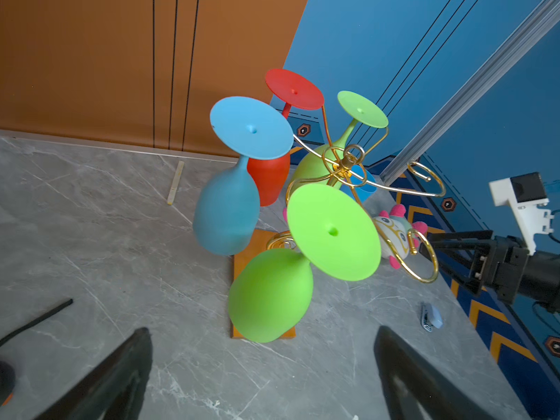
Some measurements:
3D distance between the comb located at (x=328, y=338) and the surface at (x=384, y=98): Can't see any comb.
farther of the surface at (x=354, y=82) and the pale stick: The surface at (x=354, y=82).
